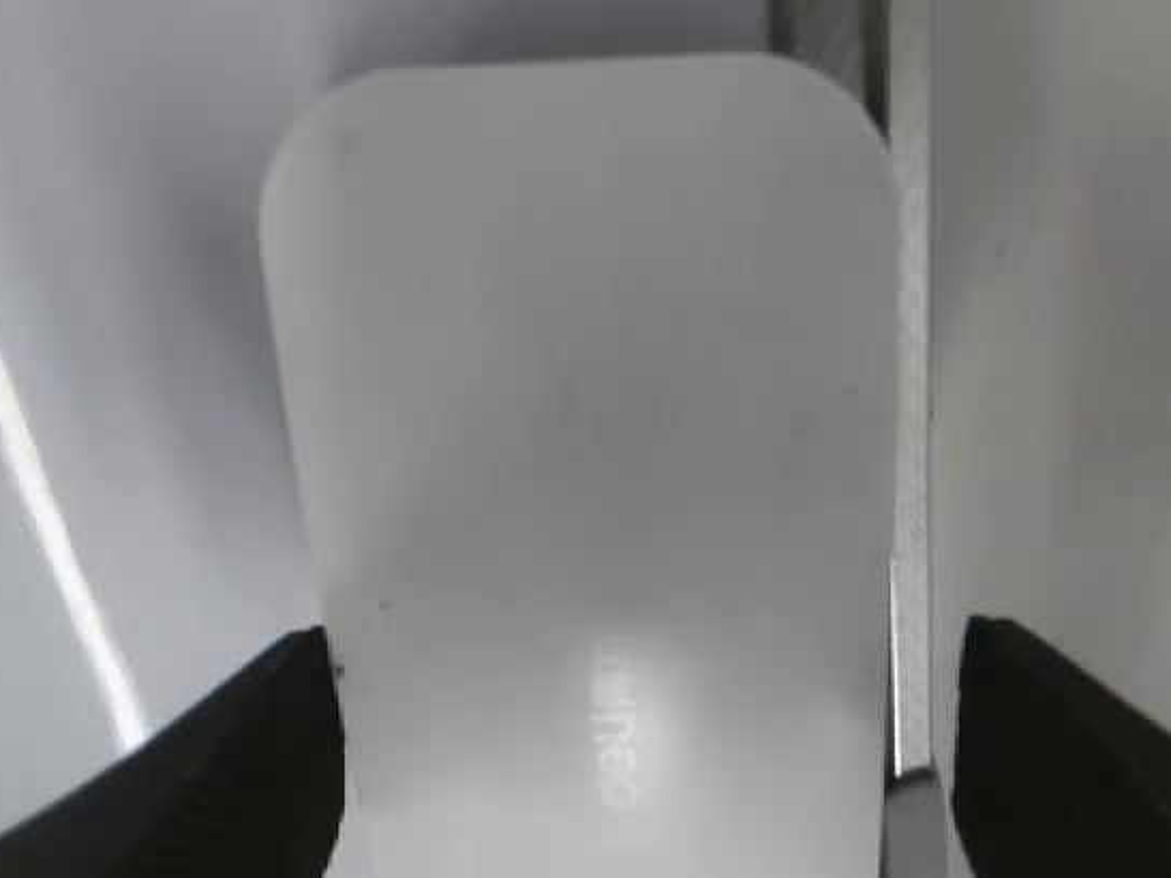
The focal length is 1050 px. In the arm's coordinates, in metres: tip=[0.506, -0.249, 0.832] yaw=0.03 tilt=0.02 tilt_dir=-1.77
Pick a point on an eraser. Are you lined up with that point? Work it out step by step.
Eraser: at (591, 405)
Spot straight below the gripper: (647, 695)
Error right in the picture: about -0.005 m
Error up in the picture: about 0.036 m
Picture right, in the arm's axes = (cos(yaw), sin(yaw)) = (cos(0.03), sin(0.03)) = (1.000, 0.030)
Picture up, in the arm's axes = (-sin(yaw), cos(yaw)) = (-0.030, 1.000)
Move = error right * picture right + error up * picture up = -0.005 * (1.000, 0.030) + 0.036 * (-0.030, 1.000) = (-0.006, 0.036) m
Goal = tip + move = (0.506, -0.249) + (-0.006, 0.036) = (0.500, -0.213) m
Length of the move = sqrt((-0.006)^2 + 0.036^2) = 0.036 m
Lined up (within 0.02 m)? 0.036 >= 0.02, so no
